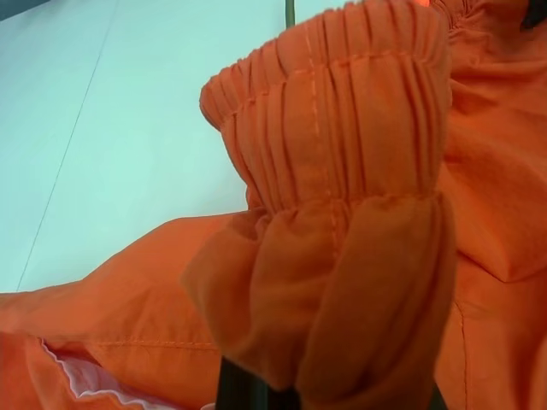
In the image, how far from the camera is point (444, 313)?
69 millimetres

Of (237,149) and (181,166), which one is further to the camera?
(181,166)

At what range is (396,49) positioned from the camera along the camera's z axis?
0.215 ft

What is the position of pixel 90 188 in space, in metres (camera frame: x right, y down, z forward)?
(-0.154, -0.015, 0.287)

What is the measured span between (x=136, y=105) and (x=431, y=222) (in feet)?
1.088

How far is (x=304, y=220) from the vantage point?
0.223 feet

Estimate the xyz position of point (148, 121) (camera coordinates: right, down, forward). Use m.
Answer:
(-0.114, -0.078, 0.312)

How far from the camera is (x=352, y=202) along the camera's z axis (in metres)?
0.068

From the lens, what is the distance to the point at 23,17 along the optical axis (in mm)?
623

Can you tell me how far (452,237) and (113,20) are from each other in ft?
1.815

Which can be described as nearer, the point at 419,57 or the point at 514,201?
the point at 419,57

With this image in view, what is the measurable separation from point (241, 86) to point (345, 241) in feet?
0.128

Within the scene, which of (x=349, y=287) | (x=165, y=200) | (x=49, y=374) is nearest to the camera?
(x=349, y=287)

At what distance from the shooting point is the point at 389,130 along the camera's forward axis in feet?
0.211

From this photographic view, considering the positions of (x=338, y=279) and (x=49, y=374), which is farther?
(x=49, y=374)

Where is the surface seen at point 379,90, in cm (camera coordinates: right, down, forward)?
(2.0, -2.2, 6.4)

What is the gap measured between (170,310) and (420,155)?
0.348 ft

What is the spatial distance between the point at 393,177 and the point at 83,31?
0.576 metres

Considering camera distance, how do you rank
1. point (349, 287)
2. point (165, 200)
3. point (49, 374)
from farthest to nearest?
point (165, 200) > point (49, 374) > point (349, 287)

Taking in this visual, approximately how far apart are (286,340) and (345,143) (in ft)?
0.126

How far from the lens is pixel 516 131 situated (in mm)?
161

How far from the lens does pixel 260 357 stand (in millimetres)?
63

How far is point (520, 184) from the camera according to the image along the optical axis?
146 millimetres
